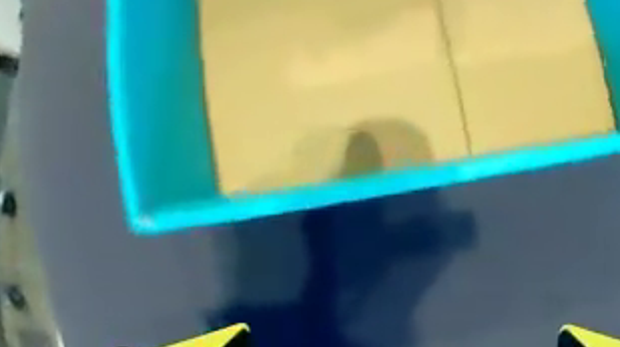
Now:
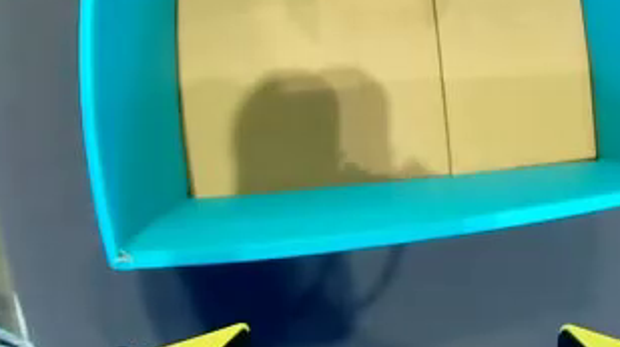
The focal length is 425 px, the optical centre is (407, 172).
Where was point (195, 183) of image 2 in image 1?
[223, 183]
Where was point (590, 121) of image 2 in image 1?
[605, 93]
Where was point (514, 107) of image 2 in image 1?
[527, 86]
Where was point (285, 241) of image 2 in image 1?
[299, 197]
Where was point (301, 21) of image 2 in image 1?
[315, 24]
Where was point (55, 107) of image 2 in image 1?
[88, 123]
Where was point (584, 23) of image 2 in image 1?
[586, 1]
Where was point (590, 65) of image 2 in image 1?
[597, 40]
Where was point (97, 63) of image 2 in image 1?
[124, 53]
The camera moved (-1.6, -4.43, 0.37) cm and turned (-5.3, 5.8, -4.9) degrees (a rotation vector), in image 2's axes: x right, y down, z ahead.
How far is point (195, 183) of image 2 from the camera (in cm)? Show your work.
In image 1: (223, 183)
Lens distortion: too large to triangulate
Depth by eye ~ 30.8 cm
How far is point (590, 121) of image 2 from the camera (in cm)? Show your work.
In image 1: (605, 93)
Lens distortion: too large to triangulate
Depth by eye ~ 36.7 cm
